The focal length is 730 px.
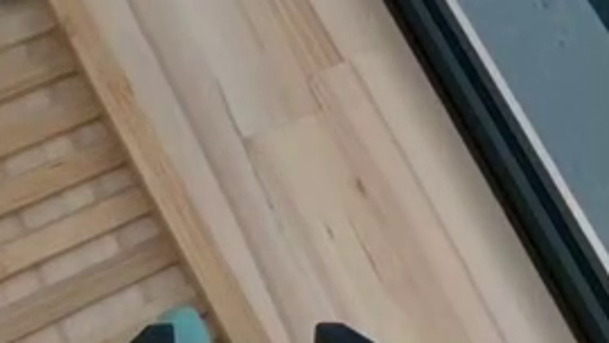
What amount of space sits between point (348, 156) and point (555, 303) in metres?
0.124

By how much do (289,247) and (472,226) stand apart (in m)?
0.096

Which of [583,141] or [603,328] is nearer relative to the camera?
[603,328]

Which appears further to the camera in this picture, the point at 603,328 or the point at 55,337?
the point at 603,328

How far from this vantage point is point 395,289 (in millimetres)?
358

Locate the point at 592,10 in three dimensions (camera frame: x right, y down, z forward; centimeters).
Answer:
(57.2, -32.3, 162.1)

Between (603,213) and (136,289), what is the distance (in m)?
1.273

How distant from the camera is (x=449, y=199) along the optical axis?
385 millimetres

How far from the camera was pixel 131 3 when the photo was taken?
38.1 cm

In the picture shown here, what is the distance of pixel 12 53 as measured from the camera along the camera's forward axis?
1.146ft

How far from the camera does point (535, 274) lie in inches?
15.01

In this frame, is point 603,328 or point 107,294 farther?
point 603,328

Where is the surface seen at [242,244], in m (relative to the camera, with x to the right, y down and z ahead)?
(-0.030, 0.035, 0.346)

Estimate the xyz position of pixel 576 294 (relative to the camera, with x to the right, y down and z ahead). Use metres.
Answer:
(0.128, 0.060, 0.369)

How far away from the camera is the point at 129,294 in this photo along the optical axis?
1.051 ft

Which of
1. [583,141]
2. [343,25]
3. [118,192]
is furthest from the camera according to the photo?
[583,141]

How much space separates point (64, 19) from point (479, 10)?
1304 mm

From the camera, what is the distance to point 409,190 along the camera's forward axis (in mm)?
382

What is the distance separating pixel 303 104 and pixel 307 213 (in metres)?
0.059

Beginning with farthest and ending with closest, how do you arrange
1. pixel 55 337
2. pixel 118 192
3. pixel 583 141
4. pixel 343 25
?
pixel 583 141, pixel 343 25, pixel 118 192, pixel 55 337

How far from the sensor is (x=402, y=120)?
0.397 metres

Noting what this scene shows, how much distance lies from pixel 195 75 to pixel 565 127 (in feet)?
4.062

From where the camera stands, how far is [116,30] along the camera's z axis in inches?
14.64
